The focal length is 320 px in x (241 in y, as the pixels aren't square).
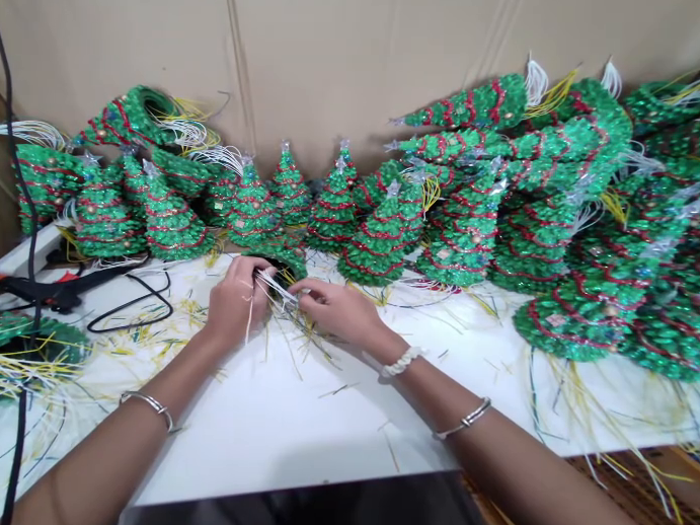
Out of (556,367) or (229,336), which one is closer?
(229,336)

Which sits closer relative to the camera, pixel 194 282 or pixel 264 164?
pixel 194 282

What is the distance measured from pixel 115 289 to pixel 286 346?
0.280 m

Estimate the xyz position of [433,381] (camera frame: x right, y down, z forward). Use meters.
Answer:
(0.071, 0.138, 0.306)

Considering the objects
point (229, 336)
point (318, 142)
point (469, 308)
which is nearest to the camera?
point (229, 336)

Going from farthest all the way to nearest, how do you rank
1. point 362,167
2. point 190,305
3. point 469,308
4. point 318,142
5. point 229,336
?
1. point 362,167
2. point 318,142
3. point 469,308
4. point 190,305
5. point 229,336

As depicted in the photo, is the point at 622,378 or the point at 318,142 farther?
the point at 318,142

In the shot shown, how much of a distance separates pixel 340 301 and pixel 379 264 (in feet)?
0.401

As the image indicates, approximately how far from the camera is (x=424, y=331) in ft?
1.388

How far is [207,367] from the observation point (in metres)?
0.324

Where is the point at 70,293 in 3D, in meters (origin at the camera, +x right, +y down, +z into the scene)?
(-0.379, 0.057, 0.390)

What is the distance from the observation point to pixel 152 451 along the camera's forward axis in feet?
0.850

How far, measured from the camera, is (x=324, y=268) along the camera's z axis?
0.506 m

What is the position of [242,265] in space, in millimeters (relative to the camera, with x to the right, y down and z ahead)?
(-128, 4, 360)

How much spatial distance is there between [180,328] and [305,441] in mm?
218

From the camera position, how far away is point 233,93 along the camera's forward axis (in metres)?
0.446

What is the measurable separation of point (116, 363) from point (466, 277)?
0.467m

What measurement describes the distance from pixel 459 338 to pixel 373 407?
0.155 meters

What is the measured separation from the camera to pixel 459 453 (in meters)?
0.292

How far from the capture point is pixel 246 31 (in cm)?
38.5

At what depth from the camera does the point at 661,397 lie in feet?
1.264

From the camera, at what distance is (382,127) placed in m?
0.551

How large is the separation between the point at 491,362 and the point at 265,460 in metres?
0.269
